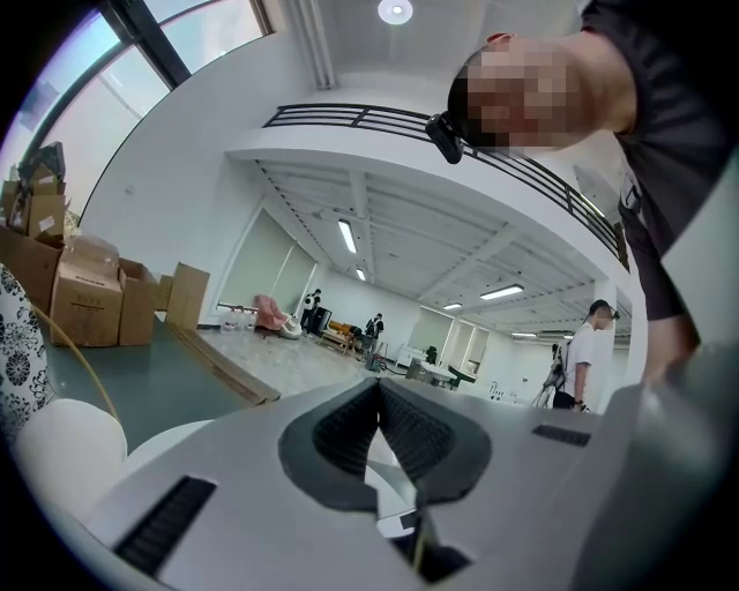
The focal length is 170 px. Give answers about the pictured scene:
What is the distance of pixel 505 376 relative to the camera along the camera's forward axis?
622.8 cm

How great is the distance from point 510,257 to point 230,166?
4465 mm

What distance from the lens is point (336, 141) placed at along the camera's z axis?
142.9 centimetres

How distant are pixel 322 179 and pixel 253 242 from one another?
2.026 meters

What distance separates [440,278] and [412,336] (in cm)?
314.4

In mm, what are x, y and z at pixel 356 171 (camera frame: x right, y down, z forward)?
(-182, -1375, 1704)

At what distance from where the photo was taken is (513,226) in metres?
1.563

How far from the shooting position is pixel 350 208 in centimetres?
271.6

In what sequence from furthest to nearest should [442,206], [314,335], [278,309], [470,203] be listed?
1. [314,335]
2. [278,309]
3. [442,206]
4. [470,203]

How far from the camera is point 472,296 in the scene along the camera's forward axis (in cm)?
452.8

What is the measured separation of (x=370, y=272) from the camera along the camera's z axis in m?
5.783

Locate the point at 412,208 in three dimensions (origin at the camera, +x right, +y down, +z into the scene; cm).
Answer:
(54.8, -117.9, 220.7)

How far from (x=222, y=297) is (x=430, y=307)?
260.51 inches

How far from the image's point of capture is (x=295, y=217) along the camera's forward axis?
3.742 metres

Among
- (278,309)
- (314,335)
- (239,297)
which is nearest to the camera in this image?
(239,297)

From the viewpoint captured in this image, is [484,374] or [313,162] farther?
[484,374]

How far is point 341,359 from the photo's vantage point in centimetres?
447.5

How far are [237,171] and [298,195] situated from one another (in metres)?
1.130

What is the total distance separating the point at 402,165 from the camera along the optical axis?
1334 millimetres

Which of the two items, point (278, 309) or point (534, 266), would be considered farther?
point (278, 309)

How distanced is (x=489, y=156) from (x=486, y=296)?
8.322 feet

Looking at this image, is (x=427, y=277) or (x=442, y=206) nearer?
(x=442, y=206)

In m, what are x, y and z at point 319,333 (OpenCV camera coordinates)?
(-1.907, 1.378, 6.028)
